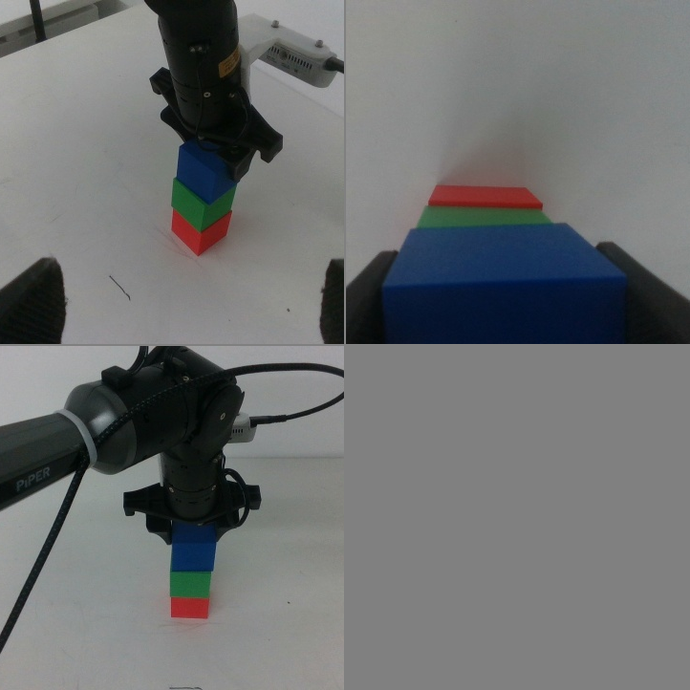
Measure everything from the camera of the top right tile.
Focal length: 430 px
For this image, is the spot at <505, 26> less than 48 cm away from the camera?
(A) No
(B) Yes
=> B
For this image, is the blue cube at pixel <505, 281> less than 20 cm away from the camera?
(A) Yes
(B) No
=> A
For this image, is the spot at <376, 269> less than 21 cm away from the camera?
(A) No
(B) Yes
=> B
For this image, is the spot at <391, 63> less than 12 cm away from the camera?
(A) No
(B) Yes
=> A
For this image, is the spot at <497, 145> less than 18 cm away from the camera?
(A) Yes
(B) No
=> B
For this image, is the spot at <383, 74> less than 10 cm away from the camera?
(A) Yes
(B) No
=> B
